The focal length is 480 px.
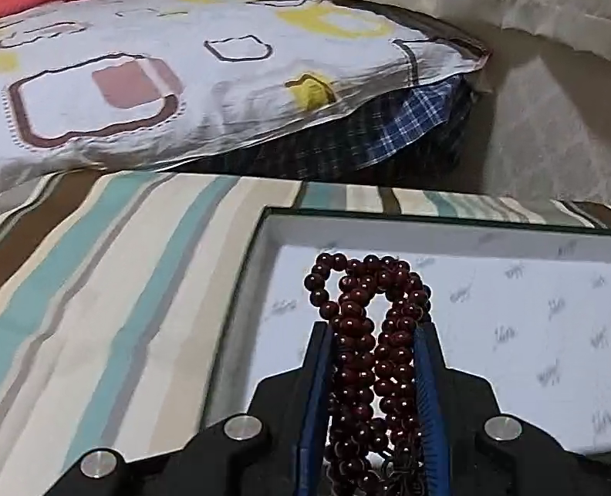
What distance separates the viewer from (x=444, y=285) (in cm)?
34.2

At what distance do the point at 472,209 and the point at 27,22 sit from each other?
1421 mm

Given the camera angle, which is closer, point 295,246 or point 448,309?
point 448,309

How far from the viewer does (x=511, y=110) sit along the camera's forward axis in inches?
37.54

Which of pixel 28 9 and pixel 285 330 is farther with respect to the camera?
pixel 28 9

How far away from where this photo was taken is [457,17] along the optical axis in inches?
33.39

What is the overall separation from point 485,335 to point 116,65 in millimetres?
659

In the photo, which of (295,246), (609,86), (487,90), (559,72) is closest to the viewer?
(295,246)

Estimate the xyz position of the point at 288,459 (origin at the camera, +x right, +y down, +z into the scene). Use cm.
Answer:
(-0.4, 3.5, 7.3)

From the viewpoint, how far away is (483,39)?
92.7cm

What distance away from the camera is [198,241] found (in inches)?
15.00

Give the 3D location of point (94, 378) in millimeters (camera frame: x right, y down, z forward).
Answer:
(-130, 79, 263)

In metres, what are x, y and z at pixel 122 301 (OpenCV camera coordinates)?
(-0.131, 0.039, 0.319)

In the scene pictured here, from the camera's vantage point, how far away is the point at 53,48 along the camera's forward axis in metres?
0.783

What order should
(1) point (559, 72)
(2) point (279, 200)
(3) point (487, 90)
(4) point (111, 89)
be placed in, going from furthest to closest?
(3) point (487, 90) > (1) point (559, 72) > (4) point (111, 89) > (2) point (279, 200)

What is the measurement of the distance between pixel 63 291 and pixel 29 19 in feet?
4.420

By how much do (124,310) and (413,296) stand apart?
0.239 m

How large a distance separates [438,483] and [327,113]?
2.401 feet

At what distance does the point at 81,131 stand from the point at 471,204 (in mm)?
481

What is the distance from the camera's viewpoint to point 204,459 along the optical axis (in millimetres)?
69

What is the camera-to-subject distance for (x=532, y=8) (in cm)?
78.5

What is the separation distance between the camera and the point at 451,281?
13.53 inches

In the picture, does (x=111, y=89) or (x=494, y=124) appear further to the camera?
(x=494, y=124)
